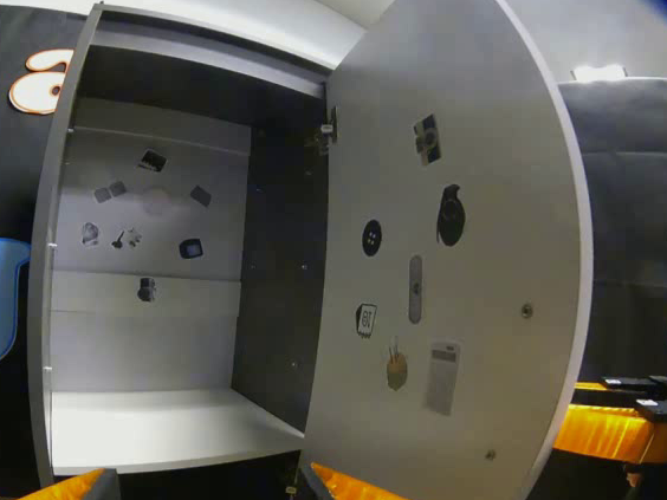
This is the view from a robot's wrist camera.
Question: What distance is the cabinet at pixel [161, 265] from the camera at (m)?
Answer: 0.626 metres

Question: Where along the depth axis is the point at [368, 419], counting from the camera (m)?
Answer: 0.395 metres

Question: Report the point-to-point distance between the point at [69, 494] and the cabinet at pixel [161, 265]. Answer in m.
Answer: 0.595 metres

